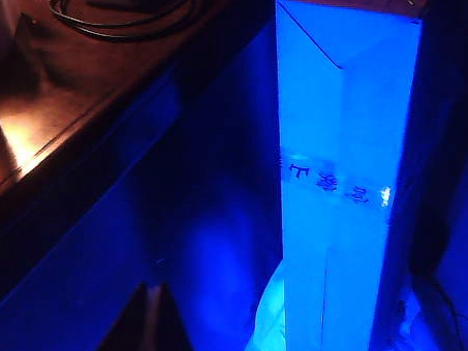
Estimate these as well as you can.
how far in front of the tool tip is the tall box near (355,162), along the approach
28.3 cm

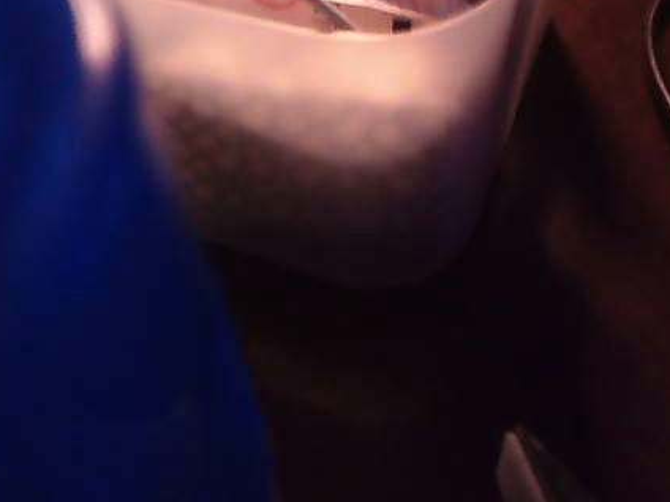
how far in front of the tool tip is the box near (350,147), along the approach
6.7 cm

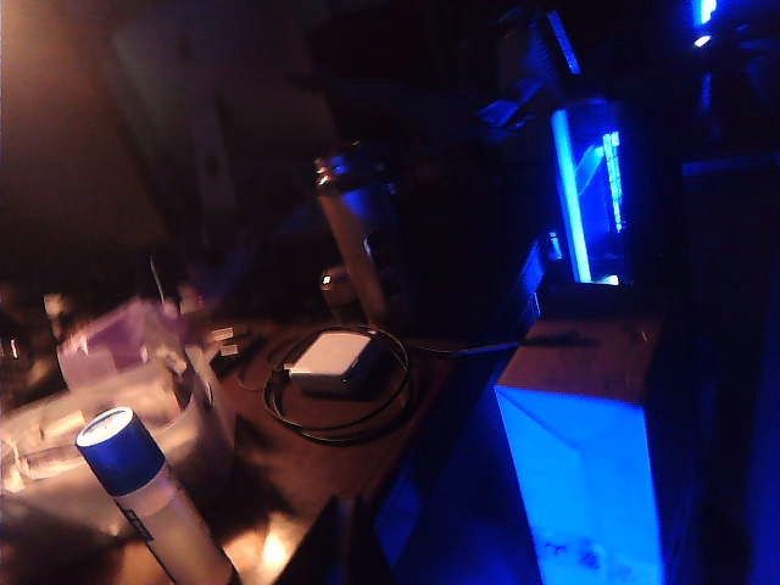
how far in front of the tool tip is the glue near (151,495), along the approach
16.7 cm

